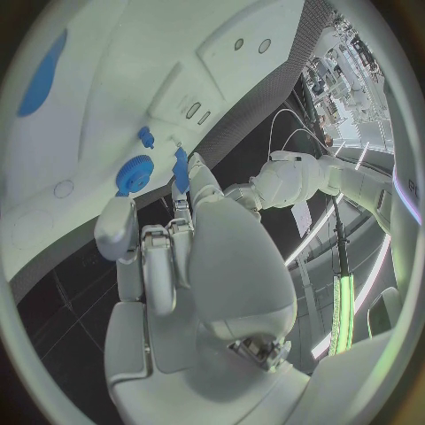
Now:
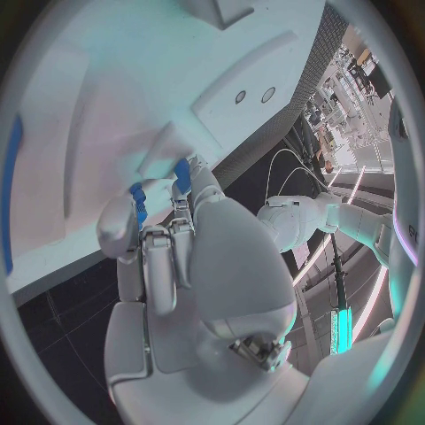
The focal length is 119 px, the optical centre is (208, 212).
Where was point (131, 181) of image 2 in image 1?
[140, 122]
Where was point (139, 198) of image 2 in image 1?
[147, 140]
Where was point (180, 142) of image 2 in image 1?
[186, 83]
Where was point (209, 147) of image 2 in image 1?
[212, 95]
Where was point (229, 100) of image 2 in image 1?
[229, 46]
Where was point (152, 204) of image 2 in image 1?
[159, 158]
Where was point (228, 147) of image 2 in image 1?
[230, 98]
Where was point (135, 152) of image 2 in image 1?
[146, 91]
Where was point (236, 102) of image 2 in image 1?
[235, 48]
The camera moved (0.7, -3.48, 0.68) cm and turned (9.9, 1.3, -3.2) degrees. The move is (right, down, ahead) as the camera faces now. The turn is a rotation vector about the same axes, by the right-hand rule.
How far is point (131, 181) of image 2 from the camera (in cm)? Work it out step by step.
Match in image 1: (140, 122)
Lens distortion: too large to triangulate
Depth ≈ 10.2 cm
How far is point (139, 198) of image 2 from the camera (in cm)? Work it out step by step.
Match in image 1: (147, 140)
Lens distortion: too large to triangulate
Depth ≈ 11.2 cm
